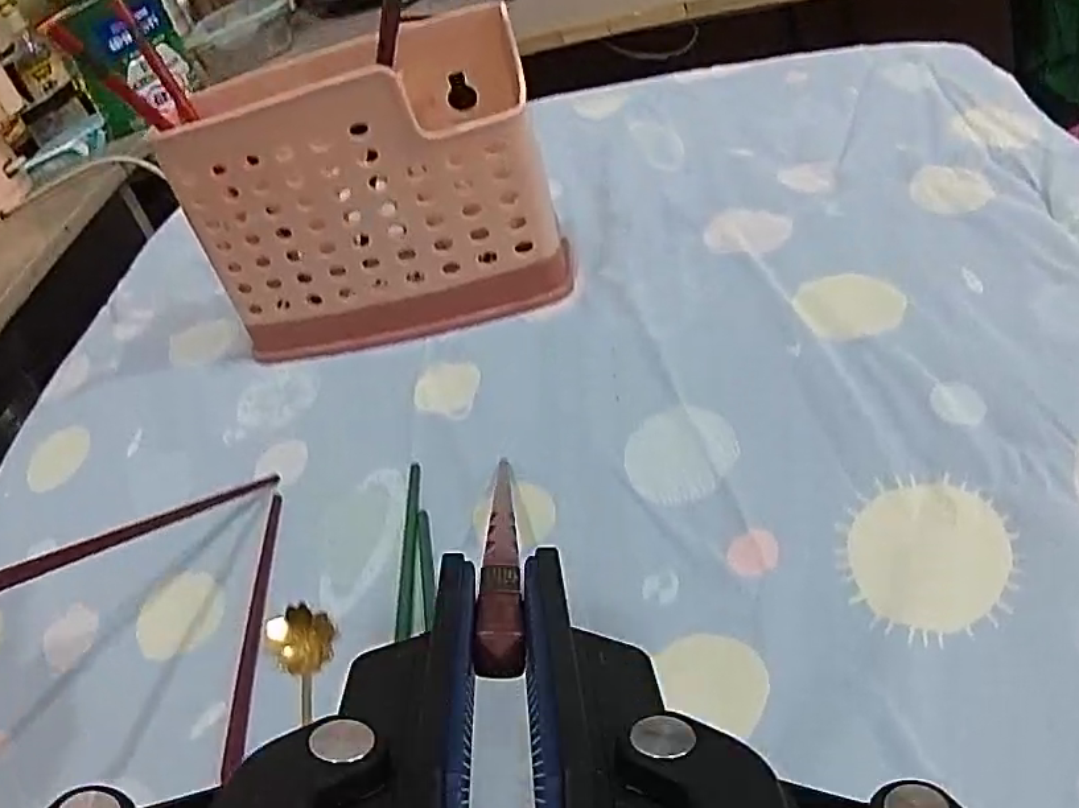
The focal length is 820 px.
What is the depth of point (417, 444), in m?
0.365
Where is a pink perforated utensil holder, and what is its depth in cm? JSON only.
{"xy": [384, 198], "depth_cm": 38.3}
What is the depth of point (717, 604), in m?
0.264
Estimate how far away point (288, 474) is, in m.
0.377
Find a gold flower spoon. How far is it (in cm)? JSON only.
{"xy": [299, 643], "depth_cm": 29.4}
